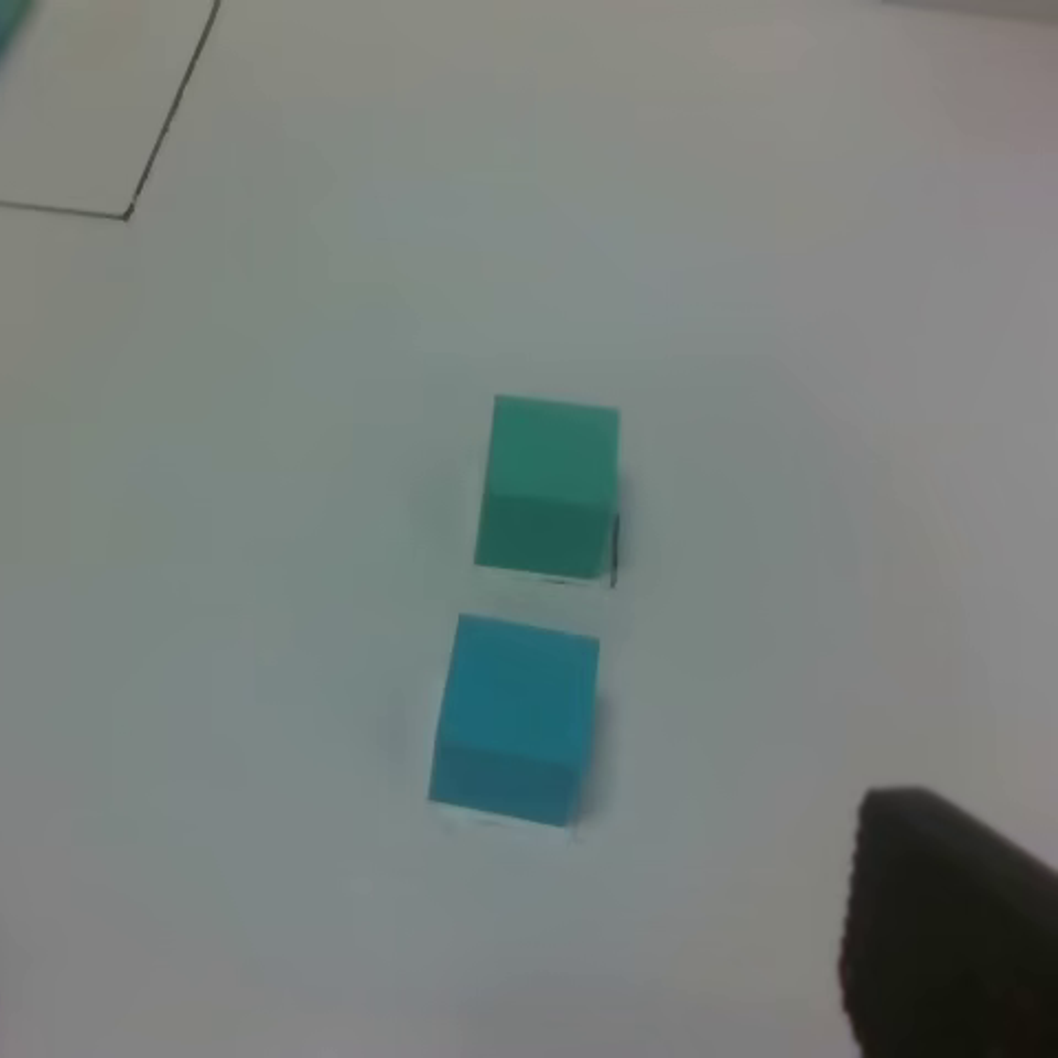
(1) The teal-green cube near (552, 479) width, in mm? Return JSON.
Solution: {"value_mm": 39}
